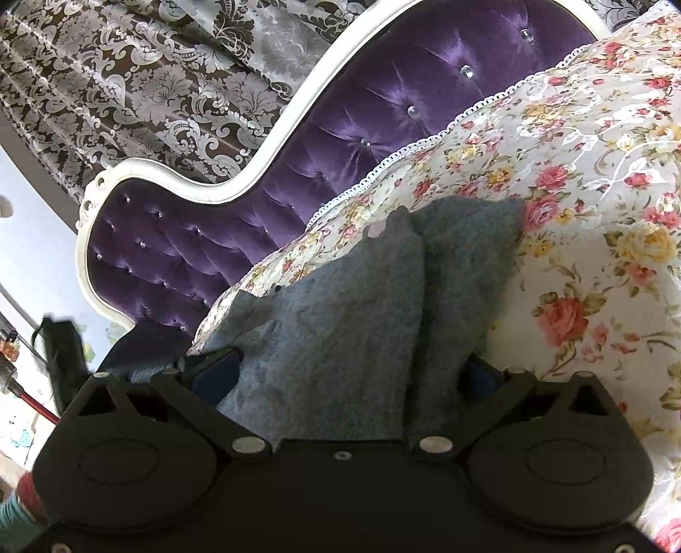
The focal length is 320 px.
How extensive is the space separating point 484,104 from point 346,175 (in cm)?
23.0

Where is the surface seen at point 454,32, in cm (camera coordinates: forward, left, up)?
(27.6, -13.4, 29.6)

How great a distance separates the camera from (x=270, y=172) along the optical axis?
0.53 meters

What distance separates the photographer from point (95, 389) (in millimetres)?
65

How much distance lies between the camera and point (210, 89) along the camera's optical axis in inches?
19.88

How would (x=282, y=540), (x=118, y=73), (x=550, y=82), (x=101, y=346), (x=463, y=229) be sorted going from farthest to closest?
(x=101, y=346) → (x=118, y=73) → (x=550, y=82) → (x=463, y=229) → (x=282, y=540)

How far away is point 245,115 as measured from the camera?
0.55m

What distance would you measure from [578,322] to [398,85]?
363 mm

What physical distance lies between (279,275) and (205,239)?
1.039 feet

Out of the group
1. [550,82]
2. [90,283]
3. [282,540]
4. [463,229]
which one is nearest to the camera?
[282,540]

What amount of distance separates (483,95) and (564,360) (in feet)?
1.15

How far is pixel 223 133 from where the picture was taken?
54.5 cm

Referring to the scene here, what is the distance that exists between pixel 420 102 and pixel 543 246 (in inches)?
11.86

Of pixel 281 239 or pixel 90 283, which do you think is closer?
pixel 281 239

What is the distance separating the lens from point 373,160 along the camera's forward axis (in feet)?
1.39

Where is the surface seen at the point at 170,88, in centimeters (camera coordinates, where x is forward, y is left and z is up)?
(48.8, 34.9, 38.8)

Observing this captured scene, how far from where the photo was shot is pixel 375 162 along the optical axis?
425 millimetres

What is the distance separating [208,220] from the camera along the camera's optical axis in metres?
0.65

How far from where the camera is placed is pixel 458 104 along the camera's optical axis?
0.33m

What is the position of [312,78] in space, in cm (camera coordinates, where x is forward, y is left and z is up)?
(40.2, 4.4, 29.8)

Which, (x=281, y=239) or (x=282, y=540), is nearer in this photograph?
(x=282, y=540)

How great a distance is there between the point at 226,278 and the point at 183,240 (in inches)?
5.52

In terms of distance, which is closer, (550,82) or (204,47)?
(550,82)
